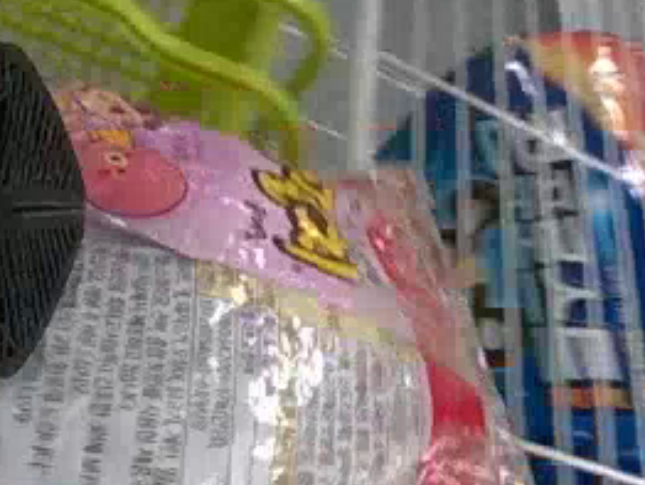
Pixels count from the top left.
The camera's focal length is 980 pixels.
Prompt: ok so the surface at (x=20, y=97) and the surface at (x=513, y=257), which one is further away from the camera in this shot
Response: The surface at (x=513, y=257)

Prompt: Length of the straight line joining the surface at (x=535, y=269) and the surface at (x=513, y=257)?
Response: 1.4 cm

Prompt: Give the depth of the surface at (x=535, y=269) relative to the camera.
Response: 49.9 cm

